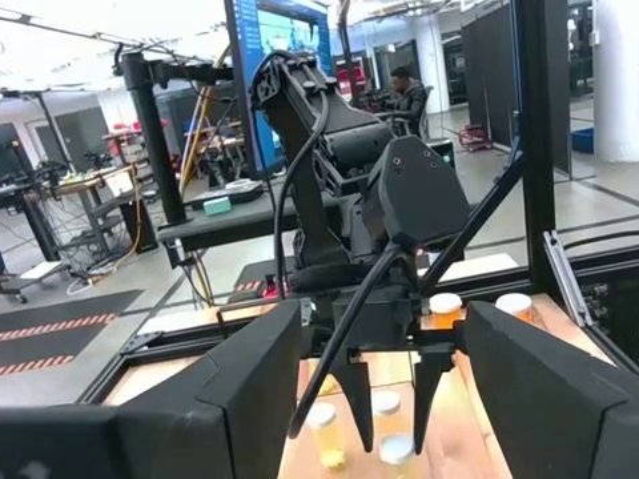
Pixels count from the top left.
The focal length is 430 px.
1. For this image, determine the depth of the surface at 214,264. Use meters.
3.584
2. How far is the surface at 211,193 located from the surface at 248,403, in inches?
46.8
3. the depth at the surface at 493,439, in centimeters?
44.3
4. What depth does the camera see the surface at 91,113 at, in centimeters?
484.5
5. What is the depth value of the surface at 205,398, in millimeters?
61
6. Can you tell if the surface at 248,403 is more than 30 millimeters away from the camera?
Yes
